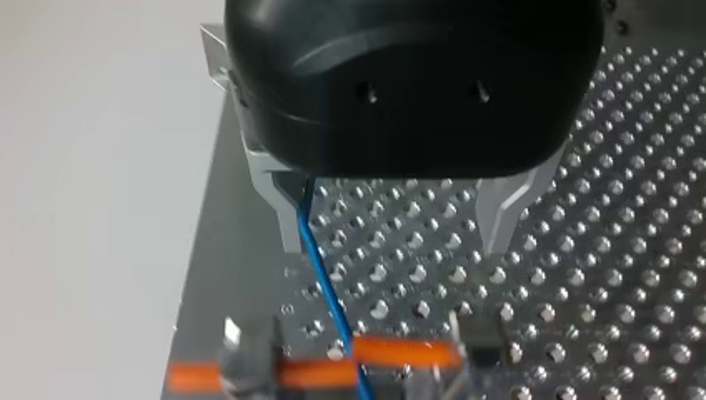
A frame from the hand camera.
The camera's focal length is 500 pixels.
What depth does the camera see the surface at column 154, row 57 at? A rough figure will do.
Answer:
It's about 0.34 m away.
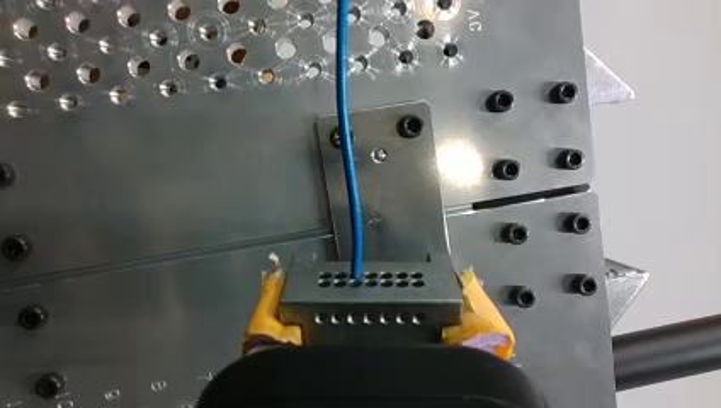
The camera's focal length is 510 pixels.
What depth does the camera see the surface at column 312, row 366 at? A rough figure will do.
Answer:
It's about 0.08 m away.
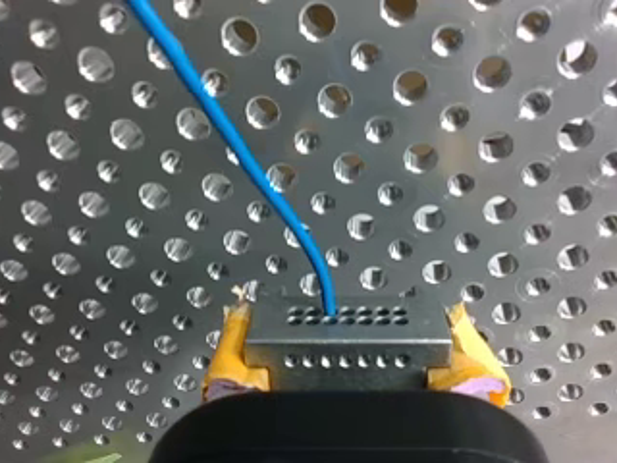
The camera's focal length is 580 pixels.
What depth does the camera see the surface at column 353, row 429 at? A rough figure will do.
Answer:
It's about 0.08 m away.
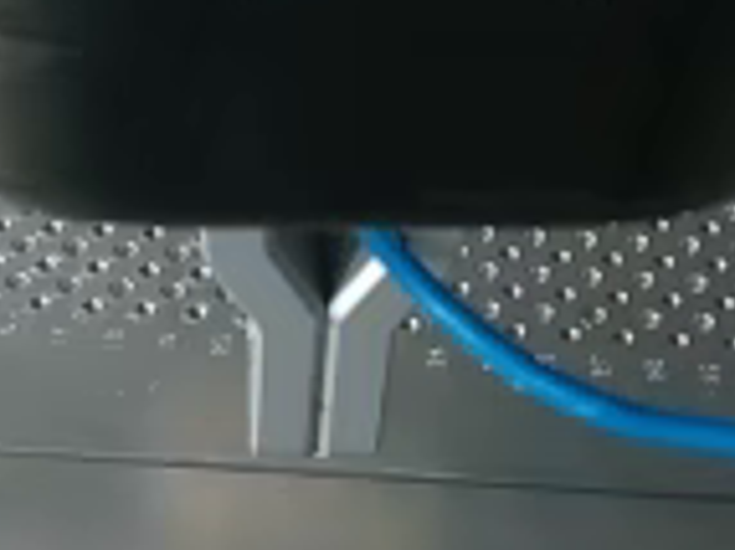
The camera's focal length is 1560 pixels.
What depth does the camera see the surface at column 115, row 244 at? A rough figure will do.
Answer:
It's about 0.60 m away.
